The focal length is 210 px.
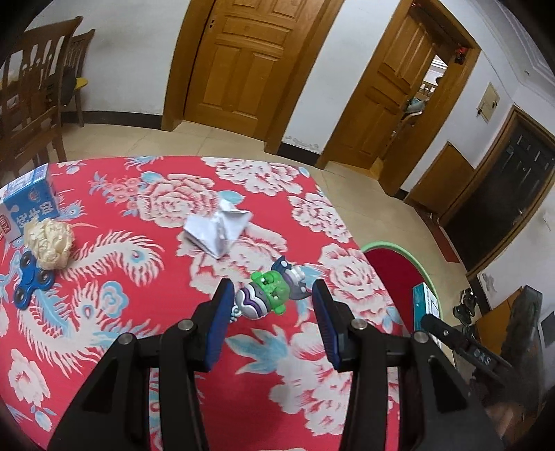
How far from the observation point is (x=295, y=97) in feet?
4.373

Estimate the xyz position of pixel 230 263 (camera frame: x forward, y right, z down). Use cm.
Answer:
(22.9, -4.9, 3.7)

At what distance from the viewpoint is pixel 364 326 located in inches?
2.96

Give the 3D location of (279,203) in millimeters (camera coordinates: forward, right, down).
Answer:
(330, 7, -40)

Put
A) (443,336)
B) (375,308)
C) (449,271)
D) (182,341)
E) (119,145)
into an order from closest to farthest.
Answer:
1. (182,341)
2. (443,336)
3. (375,308)
4. (119,145)
5. (449,271)

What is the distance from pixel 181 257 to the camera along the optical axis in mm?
211

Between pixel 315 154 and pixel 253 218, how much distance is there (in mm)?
1572

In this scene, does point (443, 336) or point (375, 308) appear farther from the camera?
point (375, 308)

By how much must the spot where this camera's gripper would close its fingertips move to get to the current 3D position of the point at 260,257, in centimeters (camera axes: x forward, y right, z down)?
(11.7, -1.6, -0.1)

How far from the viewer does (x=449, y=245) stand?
189.0 centimetres

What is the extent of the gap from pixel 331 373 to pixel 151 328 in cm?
17.8

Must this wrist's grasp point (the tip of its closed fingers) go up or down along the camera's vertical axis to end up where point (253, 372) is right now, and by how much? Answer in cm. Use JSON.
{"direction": "down", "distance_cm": 9.1}

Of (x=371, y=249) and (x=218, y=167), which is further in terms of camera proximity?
(x=371, y=249)

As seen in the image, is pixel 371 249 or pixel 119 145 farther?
pixel 119 145

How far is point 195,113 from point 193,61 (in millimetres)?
495

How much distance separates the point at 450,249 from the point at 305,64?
239.4cm

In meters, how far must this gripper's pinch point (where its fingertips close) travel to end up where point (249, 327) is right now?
0.084

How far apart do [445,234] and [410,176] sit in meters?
0.994

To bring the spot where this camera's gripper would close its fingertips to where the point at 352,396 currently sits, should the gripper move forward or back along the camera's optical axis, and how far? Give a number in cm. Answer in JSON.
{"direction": "back", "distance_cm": 8.3}

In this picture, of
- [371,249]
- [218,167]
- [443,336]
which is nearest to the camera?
[443,336]

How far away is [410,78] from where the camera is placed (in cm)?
140.4

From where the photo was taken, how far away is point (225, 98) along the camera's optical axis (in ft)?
4.970

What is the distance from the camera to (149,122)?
136.5cm

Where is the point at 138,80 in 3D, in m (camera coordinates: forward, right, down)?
(1.080, -1.043, -1.143)

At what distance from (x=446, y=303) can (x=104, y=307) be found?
189.8 cm

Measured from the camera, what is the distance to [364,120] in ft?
5.721

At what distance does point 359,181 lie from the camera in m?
1.942
